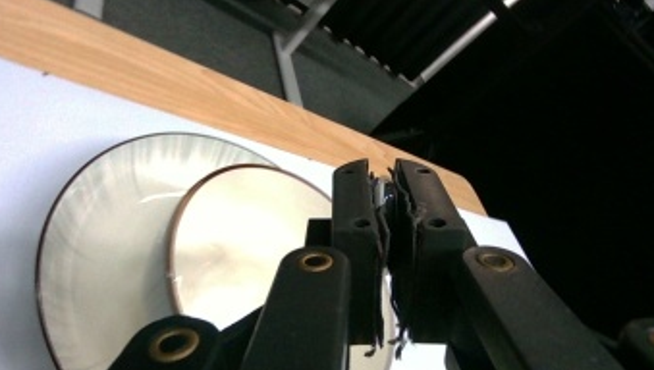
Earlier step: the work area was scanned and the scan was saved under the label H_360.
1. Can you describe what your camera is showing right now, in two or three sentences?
My black gripper fingers are in the foreground, close together over a white surface. To the left are two pale, round dishes with dark or brown rims, one overlapping the other. A strip of light wood runs along the edge of the table, with a dark floor and grey metal legs beyond it.
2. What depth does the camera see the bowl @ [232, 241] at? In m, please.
About 0.19 metres.
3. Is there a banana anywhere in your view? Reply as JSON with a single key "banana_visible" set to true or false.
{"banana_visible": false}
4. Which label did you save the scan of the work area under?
H_360
